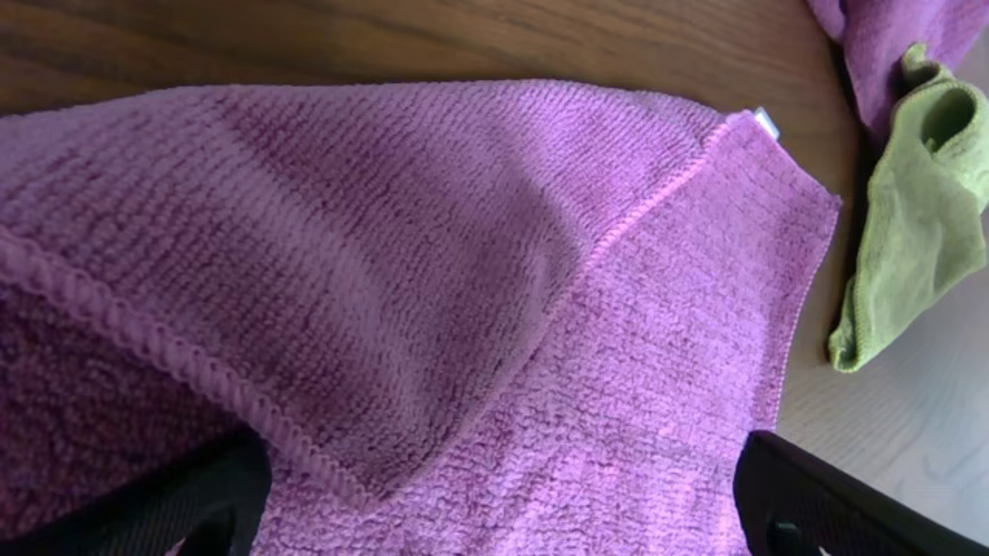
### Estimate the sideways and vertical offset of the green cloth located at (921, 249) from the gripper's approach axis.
right: 0.274 meters / down: 0.052 meters

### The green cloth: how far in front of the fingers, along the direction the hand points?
0.226 meters

